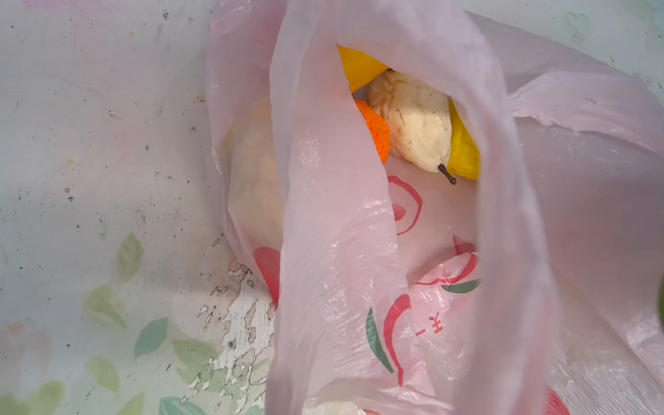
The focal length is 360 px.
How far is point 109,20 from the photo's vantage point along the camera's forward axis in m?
0.296

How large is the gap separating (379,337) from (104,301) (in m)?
0.185

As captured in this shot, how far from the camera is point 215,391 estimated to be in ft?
0.735

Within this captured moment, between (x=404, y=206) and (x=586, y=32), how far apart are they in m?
0.384

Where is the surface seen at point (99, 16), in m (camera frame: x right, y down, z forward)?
(-0.194, -0.147, 0.295)

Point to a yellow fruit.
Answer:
(359, 65)

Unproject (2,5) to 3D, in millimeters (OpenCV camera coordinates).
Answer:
(-258, -147, 273)

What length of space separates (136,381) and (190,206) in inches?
4.59

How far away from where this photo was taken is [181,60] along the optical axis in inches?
11.95

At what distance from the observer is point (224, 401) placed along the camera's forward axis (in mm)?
223

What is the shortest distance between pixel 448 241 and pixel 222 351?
0.609ft

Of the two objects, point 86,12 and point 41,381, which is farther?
point 86,12

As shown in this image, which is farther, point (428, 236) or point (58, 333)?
point (428, 236)

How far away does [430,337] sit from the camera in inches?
9.94

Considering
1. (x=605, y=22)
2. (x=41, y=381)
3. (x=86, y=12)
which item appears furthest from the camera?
(x=605, y=22)

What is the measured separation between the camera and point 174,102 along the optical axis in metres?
0.288

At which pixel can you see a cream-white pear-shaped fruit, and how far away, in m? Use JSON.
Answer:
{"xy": [417, 122], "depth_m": 0.268}

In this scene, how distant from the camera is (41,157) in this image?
24.2 centimetres

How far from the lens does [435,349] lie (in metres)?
0.252
